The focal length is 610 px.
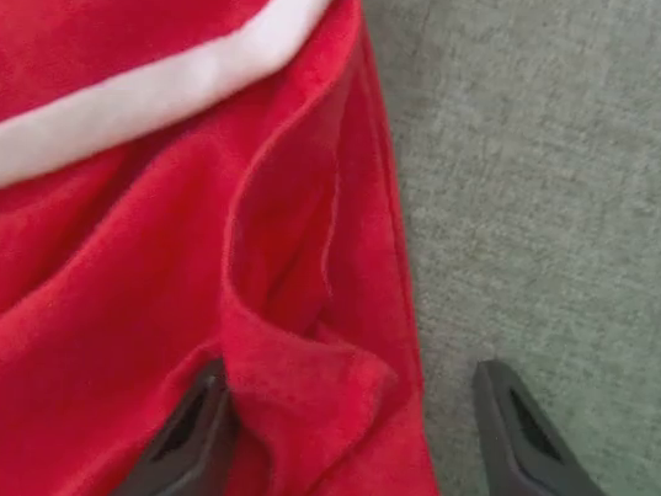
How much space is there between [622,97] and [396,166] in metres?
0.043

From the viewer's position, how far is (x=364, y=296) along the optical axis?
0.322 ft

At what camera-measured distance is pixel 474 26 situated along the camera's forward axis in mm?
114

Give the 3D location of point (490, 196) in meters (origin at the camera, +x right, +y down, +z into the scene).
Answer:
(0.027, -0.009, 0.105)

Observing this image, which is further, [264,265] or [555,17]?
[555,17]

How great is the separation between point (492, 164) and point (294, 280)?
4.1 cm

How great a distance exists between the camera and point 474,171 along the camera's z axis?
106 millimetres

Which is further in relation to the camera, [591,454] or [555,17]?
[555,17]

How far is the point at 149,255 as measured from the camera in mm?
95

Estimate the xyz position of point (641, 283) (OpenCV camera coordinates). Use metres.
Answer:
(0.052, 0.006, 0.100)

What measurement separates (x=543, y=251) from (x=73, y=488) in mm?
82

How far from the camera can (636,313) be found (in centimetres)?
9.9

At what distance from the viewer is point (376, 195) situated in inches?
4.03

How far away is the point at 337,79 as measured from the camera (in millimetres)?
97

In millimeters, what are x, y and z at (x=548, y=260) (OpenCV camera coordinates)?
(37, 2, 101)

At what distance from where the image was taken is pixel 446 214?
0.104 m

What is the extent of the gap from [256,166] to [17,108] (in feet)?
0.112

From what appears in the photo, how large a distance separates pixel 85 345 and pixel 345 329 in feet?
0.128

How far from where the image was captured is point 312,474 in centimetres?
8.5

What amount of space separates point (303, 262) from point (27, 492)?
0.169 feet
